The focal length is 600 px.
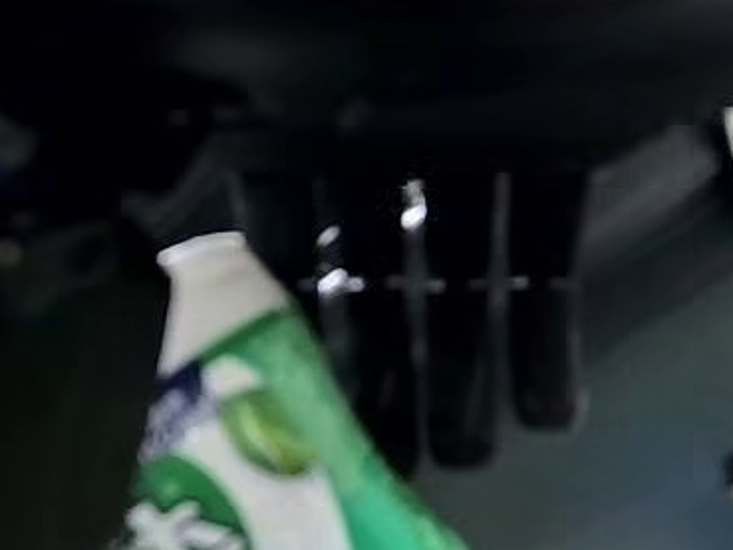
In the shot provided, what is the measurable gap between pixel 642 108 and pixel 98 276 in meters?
0.06

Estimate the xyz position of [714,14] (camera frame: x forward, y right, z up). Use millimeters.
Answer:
(54, 32, 24)

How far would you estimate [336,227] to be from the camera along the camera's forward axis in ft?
0.43

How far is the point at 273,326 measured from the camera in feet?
0.31

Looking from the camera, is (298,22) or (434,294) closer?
(298,22)

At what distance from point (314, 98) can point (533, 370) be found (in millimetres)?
75

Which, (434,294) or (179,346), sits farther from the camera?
(434,294)

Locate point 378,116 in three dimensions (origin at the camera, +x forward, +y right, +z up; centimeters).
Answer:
(6.6, 0.1, 1.7)

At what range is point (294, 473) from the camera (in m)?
0.09

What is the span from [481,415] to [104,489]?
73 millimetres

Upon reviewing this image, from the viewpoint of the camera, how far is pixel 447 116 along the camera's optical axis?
0.216 ft

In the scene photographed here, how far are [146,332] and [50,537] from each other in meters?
0.03

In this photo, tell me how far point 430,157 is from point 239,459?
0.05m

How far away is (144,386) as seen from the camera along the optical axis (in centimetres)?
7.3

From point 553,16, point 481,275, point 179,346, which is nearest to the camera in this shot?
point 553,16

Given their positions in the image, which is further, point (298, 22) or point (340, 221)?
point (340, 221)

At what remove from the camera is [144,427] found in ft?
0.25

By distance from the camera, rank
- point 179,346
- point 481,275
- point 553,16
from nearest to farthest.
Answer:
point 553,16
point 179,346
point 481,275

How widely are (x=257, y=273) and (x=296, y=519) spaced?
0.04 m

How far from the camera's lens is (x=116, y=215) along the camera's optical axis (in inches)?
2.62

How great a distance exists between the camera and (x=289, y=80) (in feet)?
0.19

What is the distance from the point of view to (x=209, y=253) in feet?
0.32

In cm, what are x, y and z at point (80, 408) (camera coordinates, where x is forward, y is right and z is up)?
(6.7, -3.0, -1.4)
